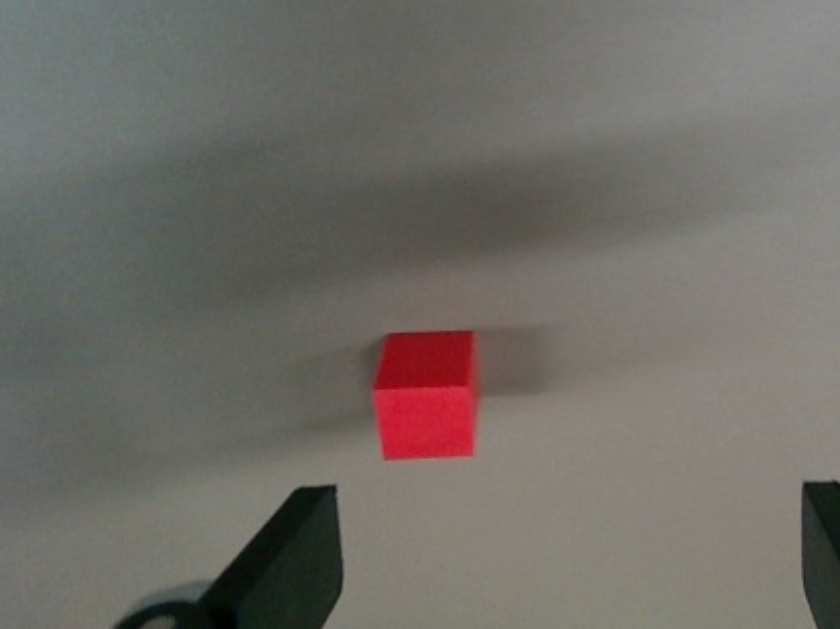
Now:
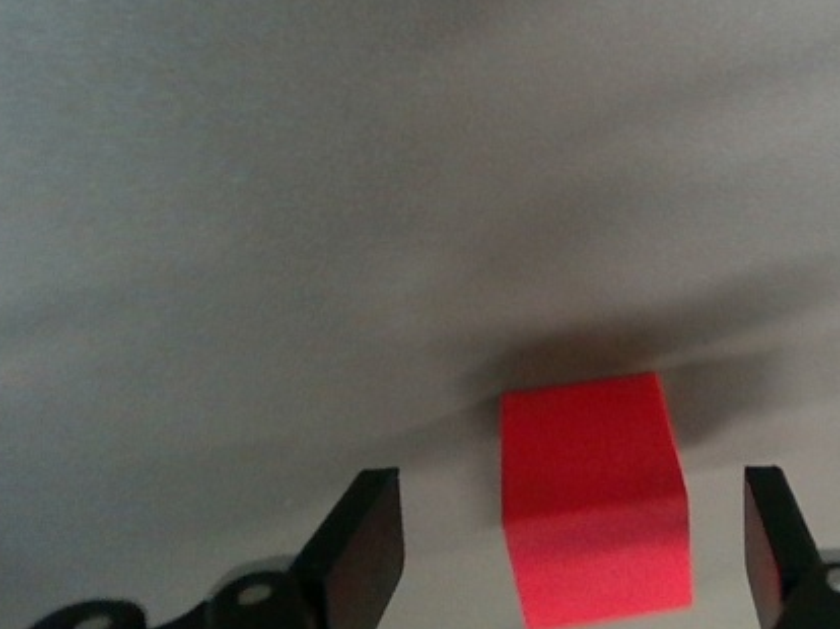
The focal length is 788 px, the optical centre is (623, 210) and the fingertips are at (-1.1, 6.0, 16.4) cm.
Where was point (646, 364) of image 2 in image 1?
[469, 325]
